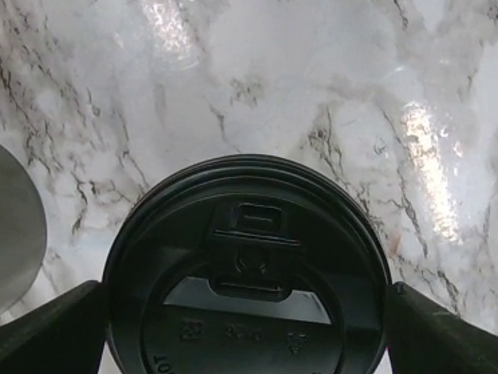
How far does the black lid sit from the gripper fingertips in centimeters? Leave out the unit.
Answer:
0.6
